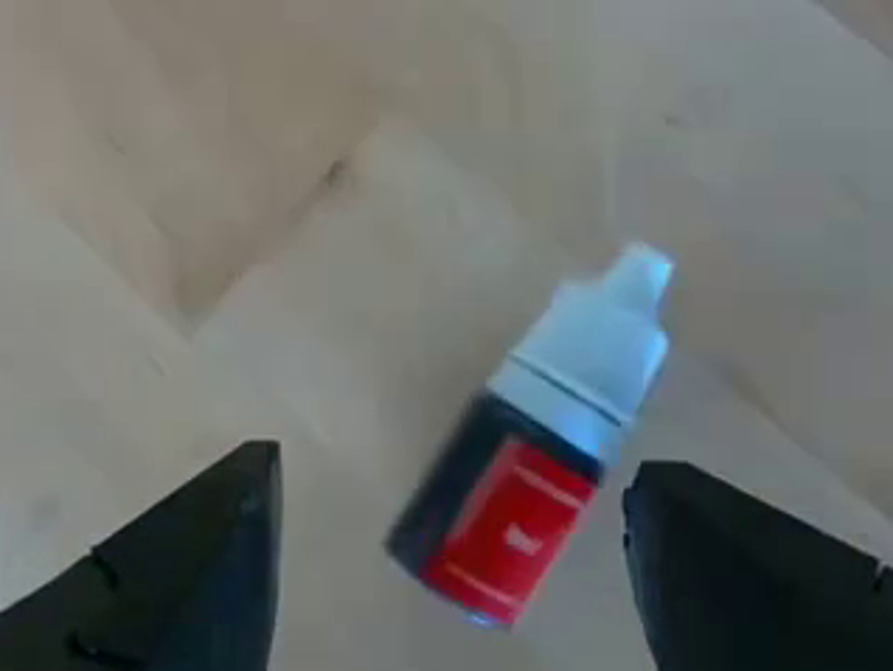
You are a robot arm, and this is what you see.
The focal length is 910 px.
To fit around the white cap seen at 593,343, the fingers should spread 1.5 cm.
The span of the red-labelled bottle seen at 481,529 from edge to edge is 1.7 cm.
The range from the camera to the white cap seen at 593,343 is 10.7 cm.
